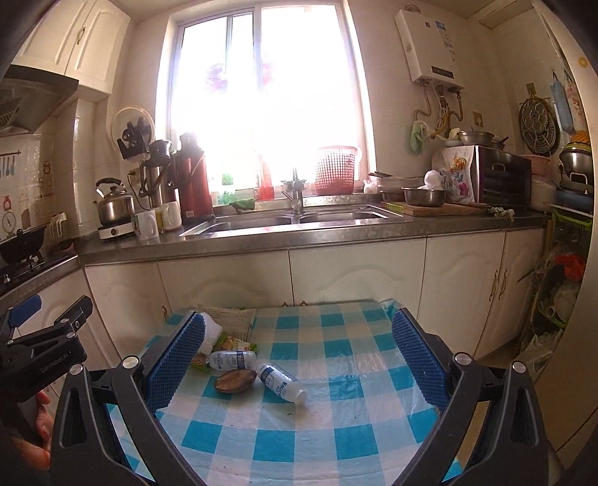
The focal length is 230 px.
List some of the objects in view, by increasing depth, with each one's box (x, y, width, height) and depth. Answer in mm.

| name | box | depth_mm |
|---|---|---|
| white plastic bottle | [256, 362, 52, 43] | 307 |
| brown oval object | [214, 369, 43, 25] | 334 |
| white plastic bottle | [208, 351, 49, 20] | 370 |
| metal bowl | [458, 131, 36, 16] | 653 |
| white mug | [132, 210, 27, 30] | 661 |
| metal bowl | [404, 188, 42, 19] | 708 |
| white mug | [159, 201, 23, 30] | 770 |
| stainless steel kettle | [94, 178, 41, 49] | 775 |
| white cloth | [432, 145, 43, 59] | 822 |
| red thermos | [175, 132, 38, 93] | 908 |
| metal bowl | [379, 189, 26, 13] | 909 |
| stainless steel sink | [299, 210, 89, 13] | 932 |
| stainless steel sink | [202, 216, 90, 17] | 963 |
| red plastic basket | [315, 145, 45, 51] | 1000 |

